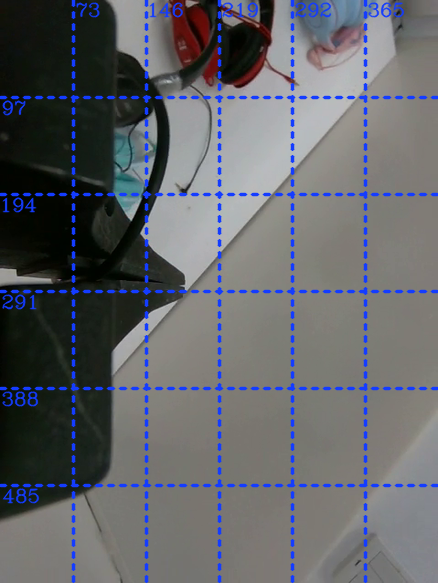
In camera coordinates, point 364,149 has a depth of 72.9 cm.
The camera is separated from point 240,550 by 51.1 cm.
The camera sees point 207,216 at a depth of 74.1 cm.
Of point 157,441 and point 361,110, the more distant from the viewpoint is point 361,110.
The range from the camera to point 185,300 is 80.7 cm.
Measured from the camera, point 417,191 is 62.3 cm away.
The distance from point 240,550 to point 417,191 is 64.7 cm.
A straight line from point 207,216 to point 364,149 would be 34.8 cm long.
